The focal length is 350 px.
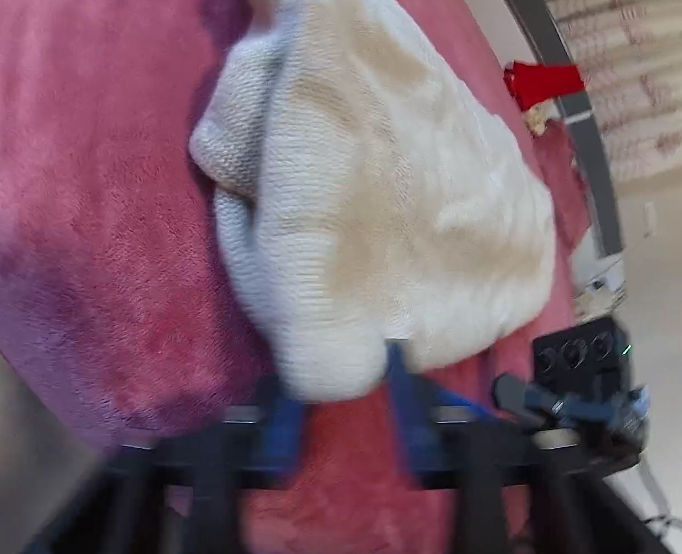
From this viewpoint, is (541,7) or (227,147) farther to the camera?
(541,7)

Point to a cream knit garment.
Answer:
(378, 191)

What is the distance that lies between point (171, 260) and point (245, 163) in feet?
0.143

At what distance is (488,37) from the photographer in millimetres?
1296

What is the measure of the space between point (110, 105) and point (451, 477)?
15.6 cm

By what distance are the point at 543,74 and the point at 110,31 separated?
1841 mm

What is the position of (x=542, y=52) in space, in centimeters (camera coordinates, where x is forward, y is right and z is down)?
(124.2, 103.2, -112.8)

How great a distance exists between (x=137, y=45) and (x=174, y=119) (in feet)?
0.135

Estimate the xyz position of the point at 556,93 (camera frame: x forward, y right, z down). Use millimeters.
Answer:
(1257, 1066, -887)

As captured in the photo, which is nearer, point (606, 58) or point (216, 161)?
point (216, 161)

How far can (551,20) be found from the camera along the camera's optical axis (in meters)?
1.110

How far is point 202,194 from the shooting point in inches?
4.79

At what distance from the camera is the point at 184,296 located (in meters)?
0.115

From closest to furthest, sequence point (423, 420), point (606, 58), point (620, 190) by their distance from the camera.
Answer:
point (423, 420)
point (606, 58)
point (620, 190)

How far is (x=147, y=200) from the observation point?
0.105 meters

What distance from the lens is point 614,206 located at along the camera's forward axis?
1513mm

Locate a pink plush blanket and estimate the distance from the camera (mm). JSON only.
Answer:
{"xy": [63, 157], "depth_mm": 84}

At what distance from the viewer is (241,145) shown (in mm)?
114

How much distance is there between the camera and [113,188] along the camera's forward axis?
96 millimetres
